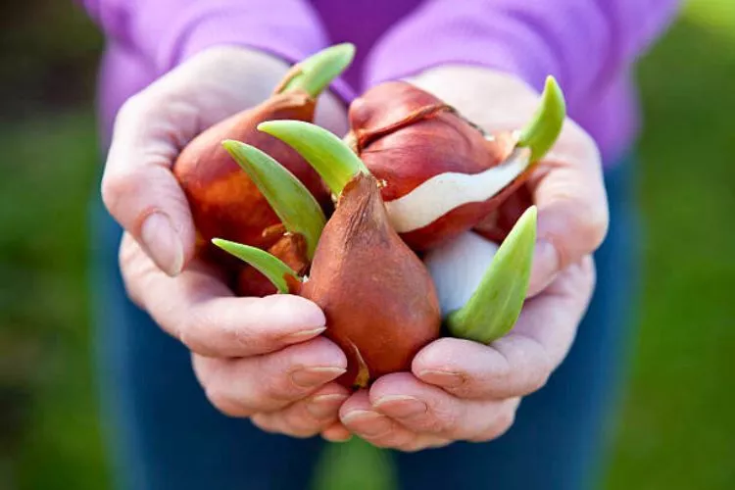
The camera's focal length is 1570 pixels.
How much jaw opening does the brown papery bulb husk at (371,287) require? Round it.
Looks like 0.03 m.

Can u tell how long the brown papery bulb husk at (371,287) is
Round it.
0.05 m or so.

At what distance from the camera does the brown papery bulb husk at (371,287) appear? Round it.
The depth is 0.42 m.

